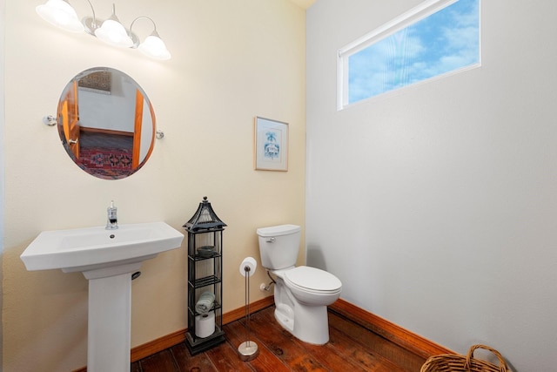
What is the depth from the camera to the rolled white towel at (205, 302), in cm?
156.1
